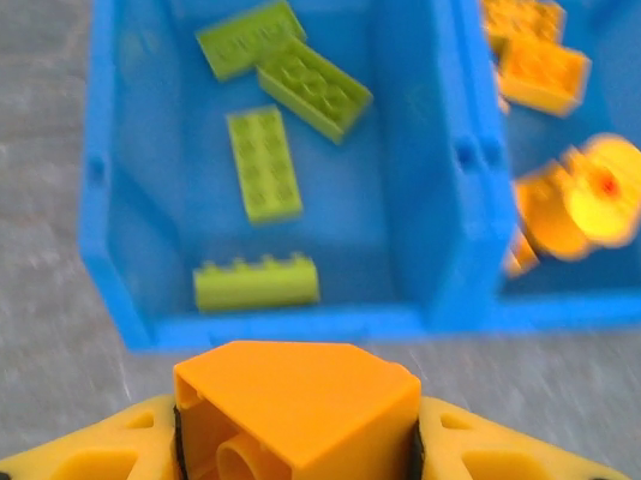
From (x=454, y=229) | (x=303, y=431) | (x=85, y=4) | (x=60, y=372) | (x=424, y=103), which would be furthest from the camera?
(x=85, y=4)

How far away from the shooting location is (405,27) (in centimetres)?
24.7

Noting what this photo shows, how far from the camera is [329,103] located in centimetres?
28.9

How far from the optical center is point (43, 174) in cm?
28.7

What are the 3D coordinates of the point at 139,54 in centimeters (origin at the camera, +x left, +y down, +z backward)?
(8.7, -8.9, -22.2)

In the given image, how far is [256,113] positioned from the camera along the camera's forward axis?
0.918 feet

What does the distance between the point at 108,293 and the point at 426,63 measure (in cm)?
16.8

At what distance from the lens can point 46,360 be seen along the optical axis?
0.853ft

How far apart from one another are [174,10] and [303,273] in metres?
0.187

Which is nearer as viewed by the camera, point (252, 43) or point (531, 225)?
point (531, 225)

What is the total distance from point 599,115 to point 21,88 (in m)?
0.381

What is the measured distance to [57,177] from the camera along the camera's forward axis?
0.943ft

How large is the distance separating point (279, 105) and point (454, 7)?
0.131 metres

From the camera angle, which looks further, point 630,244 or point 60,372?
point 630,244

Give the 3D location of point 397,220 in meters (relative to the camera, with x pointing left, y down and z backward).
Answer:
(-0.043, -0.011, -0.270)

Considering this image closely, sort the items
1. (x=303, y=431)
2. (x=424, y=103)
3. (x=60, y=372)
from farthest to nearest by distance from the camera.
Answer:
(x=60, y=372) → (x=424, y=103) → (x=303, y=431)

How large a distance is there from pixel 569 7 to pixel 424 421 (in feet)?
1.153

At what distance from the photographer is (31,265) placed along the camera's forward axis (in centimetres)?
27.3

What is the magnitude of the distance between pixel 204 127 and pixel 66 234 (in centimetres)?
10.8

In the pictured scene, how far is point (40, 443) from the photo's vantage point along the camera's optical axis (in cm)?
24.9

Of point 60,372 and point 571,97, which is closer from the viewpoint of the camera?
point 60,372

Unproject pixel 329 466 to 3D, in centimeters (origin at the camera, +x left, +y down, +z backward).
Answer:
(-0.1, 3.2, -6.7)

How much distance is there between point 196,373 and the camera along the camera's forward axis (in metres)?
0.082
